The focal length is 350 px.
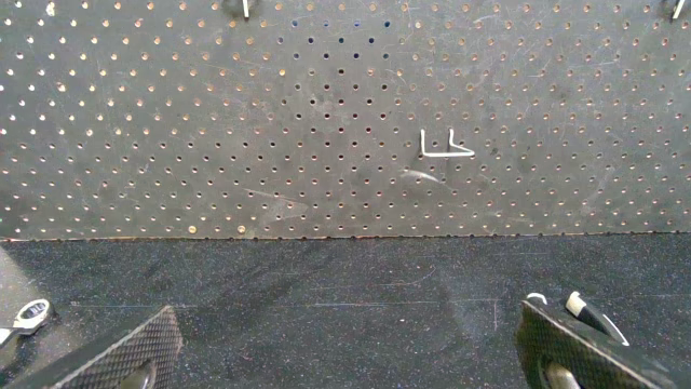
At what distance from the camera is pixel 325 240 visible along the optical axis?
0.37 meters

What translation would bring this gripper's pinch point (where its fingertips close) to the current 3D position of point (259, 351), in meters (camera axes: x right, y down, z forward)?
(-0.059, 0.081, 0.164)

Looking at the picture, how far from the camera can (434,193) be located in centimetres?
35.8

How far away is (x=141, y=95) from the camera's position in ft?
1.02

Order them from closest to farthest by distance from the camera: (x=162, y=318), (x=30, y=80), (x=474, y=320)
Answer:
1. (x=162, y=318)
2. (x=474, y=320)
3. (x=30, y=80)

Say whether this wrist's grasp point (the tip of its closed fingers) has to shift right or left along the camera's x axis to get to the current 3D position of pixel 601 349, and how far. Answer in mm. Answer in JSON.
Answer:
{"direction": "right", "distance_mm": 51}

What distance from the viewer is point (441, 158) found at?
342 millimetres

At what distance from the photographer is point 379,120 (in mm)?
325

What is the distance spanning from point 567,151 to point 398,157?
0.17 metres

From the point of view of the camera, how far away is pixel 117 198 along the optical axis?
35.4cm

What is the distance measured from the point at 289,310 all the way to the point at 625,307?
0.940 ft

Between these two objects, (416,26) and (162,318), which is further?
(416,26)

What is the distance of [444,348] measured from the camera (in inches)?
10.34

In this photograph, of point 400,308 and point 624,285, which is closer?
point 400,308

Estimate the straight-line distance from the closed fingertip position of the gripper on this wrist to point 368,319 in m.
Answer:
0.20

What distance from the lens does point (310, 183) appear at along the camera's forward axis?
350 millimetres

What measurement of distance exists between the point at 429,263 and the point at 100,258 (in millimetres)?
327

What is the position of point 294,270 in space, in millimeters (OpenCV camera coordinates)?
(-42, 72, 334)

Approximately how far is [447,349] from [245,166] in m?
0.24

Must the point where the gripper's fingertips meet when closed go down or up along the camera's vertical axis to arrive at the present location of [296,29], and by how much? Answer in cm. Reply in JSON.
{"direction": "up", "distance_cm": 17.5}

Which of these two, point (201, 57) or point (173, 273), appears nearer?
point (201, 57)

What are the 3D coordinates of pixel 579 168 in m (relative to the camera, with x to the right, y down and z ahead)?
(0.244, -0.028, 0.351)

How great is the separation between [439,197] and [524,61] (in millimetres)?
144

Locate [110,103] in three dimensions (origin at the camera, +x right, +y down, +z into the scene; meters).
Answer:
(-0.206, -0.084, 0.314)

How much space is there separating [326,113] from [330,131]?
0.66 inches

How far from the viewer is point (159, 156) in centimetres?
33.6

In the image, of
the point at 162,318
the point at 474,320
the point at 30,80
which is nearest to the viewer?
the point at 162,318
